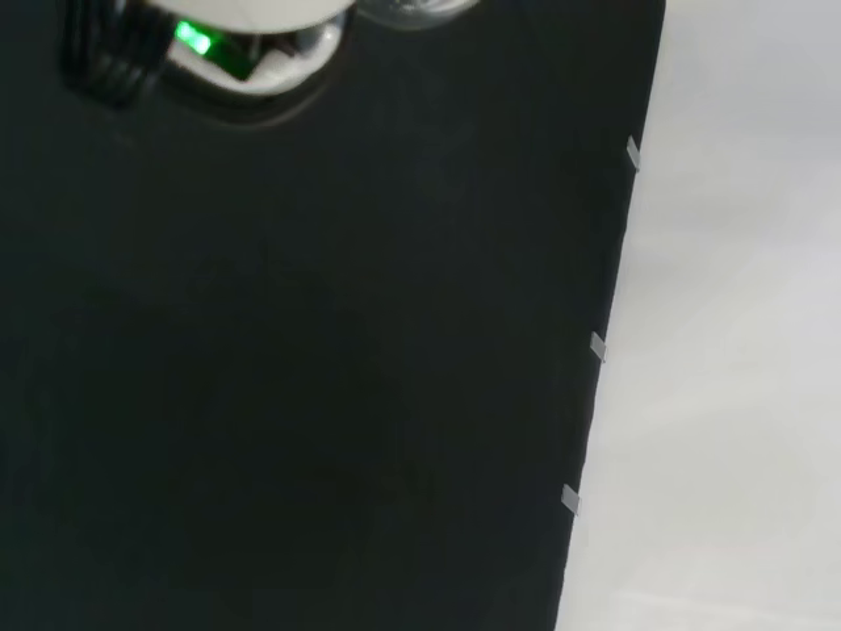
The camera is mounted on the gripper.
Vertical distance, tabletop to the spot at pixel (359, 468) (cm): 0.0
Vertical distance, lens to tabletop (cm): 31.1
